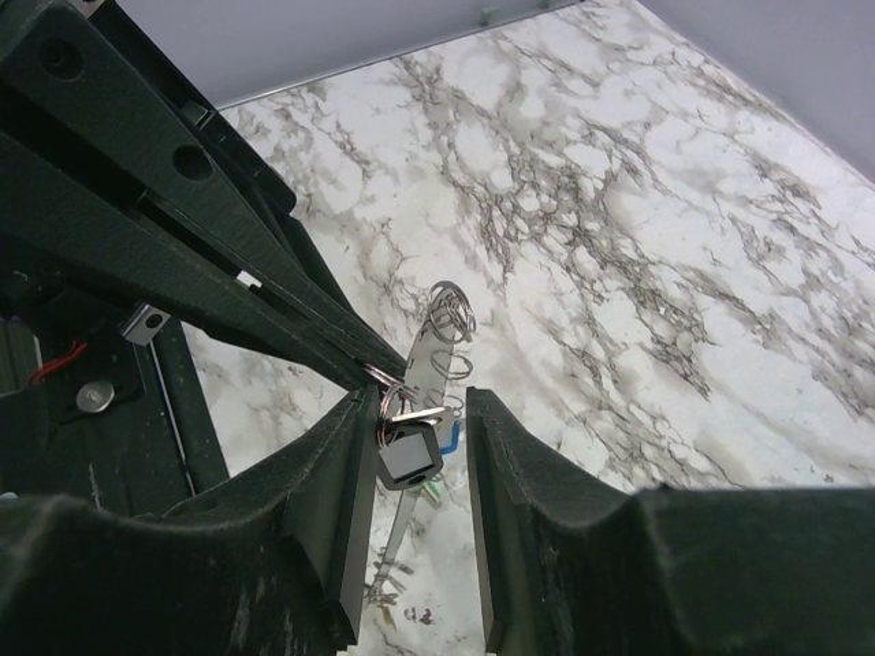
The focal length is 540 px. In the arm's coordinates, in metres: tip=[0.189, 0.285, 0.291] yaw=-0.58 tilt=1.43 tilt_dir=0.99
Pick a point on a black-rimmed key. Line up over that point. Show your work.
Black-rimmed key: pixel (409, 457)
Where the gripper would land: (421, 417)
Offset right in the image ≈ -0.003 m
Offset up in the image ≈ -0.009 m
Image right, in the arm's axes = (cos(yaw), sin(yaw)) = (cos(-0.58), sin(-0.58)) = (0.836, -0.548)
Image up, in the arm's axes = (-sin(yaw), cos(yaw)) = (0.548, 0.836)
Move = offset right × image right + offset up × image up = -0.003 × (0.836, -0.548) + (-0.009) × (0.548, 0.836) = (-0.007, -0.006) m
New position = tip + move = (0.189, 0.285) + (-0.007, -0.006) = (0.182, 0.279) m
Length of the move = √((-0.007)² + (-0.006)²) = 0.009 m
Lined up already (within 0.02 m)? 0.009 < 0.02, so yes
